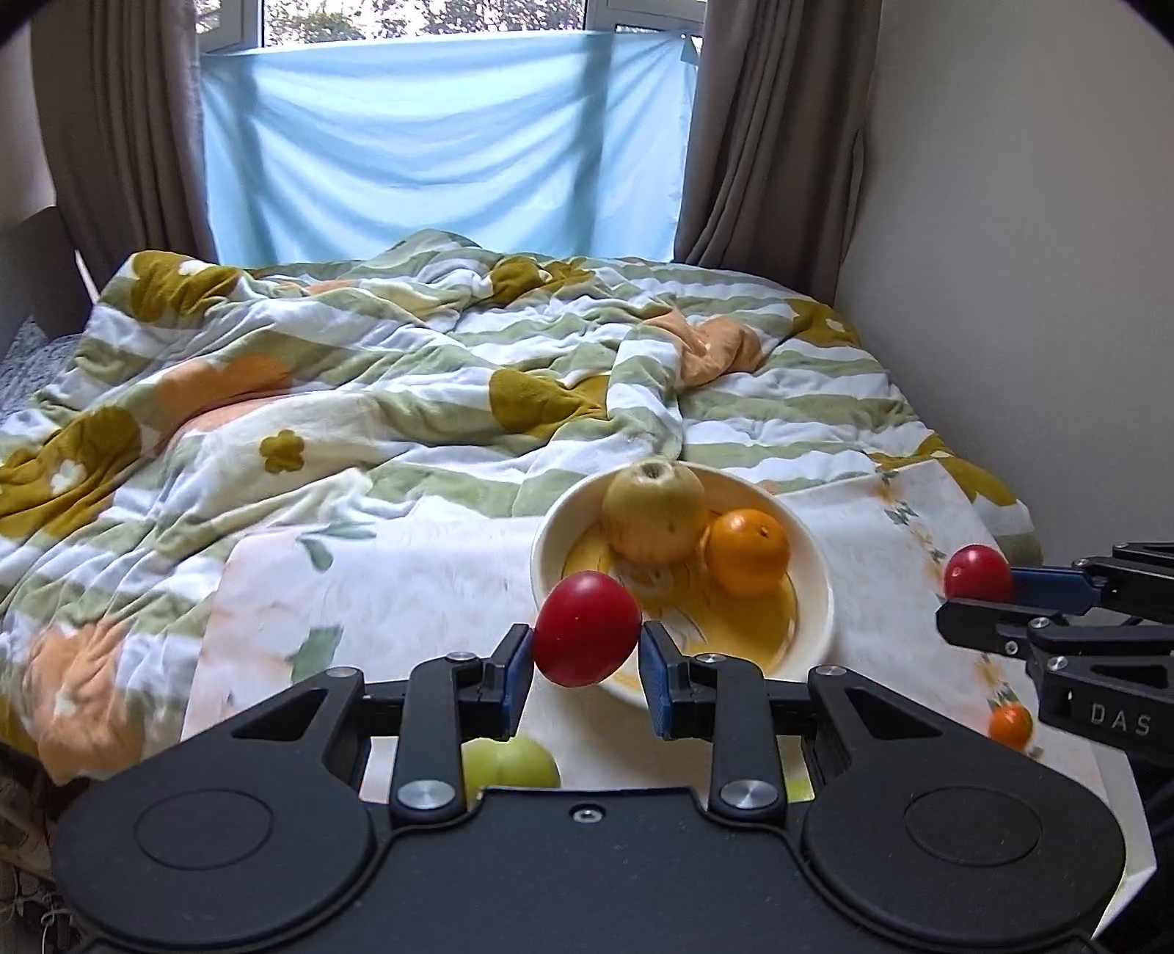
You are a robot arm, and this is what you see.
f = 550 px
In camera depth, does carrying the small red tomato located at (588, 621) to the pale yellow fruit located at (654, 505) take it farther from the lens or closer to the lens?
Farther

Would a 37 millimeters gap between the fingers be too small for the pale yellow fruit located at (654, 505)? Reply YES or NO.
YES

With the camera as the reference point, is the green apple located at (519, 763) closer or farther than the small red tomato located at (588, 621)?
Farther

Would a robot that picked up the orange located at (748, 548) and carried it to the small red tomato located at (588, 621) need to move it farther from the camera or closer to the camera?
Closer

